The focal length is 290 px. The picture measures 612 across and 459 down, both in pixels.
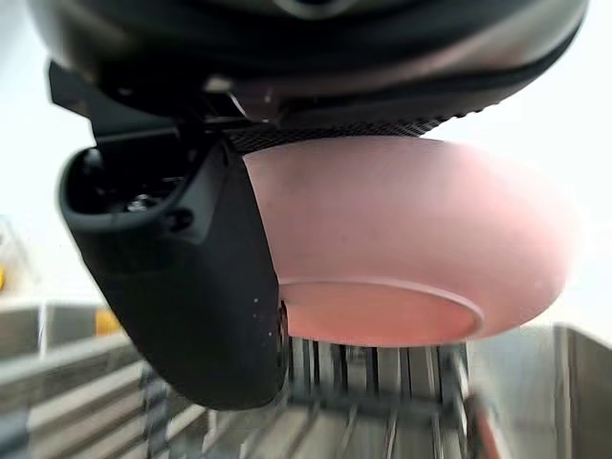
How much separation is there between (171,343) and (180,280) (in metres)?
0.02

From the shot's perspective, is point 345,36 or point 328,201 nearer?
point 345,36

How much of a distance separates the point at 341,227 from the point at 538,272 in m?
0.06

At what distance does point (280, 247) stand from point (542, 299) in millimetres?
86

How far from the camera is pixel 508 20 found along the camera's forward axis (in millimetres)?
41

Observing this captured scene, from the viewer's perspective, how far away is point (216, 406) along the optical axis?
83 mm

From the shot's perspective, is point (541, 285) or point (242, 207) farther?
point (541, 285)

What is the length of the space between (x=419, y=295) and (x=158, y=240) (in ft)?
0.26

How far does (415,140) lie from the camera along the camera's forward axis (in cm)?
7.8

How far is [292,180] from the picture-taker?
0.257 feet

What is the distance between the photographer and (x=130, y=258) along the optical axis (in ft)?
0.17

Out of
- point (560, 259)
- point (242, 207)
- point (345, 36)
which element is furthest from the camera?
point (560, 259)

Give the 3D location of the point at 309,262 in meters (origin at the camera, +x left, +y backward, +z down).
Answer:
(0.001, -0.084, 0.008)

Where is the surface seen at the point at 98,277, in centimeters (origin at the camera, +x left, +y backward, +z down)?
(4.0, -5.3, 0.8)

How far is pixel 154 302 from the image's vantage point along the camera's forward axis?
57mm

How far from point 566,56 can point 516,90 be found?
1.529 feet

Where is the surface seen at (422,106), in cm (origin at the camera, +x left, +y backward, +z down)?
(-2.1, -5.5, -2.5)

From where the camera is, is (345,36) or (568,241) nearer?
(345,36)

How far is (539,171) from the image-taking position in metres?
0.08

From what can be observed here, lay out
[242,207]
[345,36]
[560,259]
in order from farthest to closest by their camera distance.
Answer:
[560,259], [242,207], [345,36]

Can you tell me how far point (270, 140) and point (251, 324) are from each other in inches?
1.87

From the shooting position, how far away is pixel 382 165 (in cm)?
7.8

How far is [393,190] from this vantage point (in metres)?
0.08
